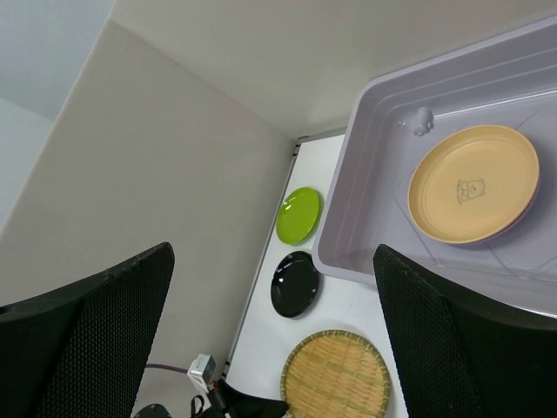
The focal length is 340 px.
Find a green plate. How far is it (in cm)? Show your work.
Location: (298, 213)
Endpoints: (284, 242), (312, 188)
Apparent size = sqrt((312 - 284)**2 + (242 - 188)**2) = 61 px
Real size ~ 15.1 cm
Distance from the camera = focal length * real size / apparent size = 340 * 15.1 / 61 = 84.2 cm
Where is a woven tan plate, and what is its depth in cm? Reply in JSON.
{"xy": [335, 374], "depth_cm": 60.6}
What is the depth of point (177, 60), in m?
0.82
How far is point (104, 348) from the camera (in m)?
0.09
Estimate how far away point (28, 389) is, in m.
0.07
